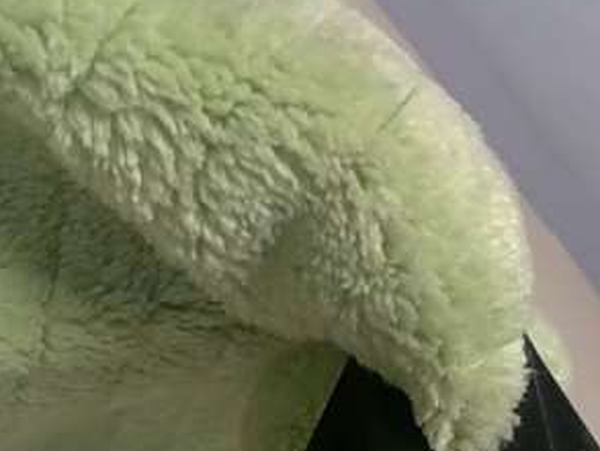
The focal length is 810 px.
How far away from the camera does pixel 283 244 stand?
0.290 ft

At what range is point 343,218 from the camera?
8.4 cm

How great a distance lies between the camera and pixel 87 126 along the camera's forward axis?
85 mm

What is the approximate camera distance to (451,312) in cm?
8.3

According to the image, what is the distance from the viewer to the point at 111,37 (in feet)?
0.276

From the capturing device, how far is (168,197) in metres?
0.087

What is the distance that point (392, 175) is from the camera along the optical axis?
8.4cm

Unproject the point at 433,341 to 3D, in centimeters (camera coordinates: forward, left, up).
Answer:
(8.3, -1.4, -1.2)

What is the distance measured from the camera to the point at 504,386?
8.5cm

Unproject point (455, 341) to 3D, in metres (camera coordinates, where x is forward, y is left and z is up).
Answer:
(0.083, -0.016, -0.012)

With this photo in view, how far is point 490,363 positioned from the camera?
0.277 ft

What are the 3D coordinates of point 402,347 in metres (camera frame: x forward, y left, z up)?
(0.084, -0.011, -0.013)
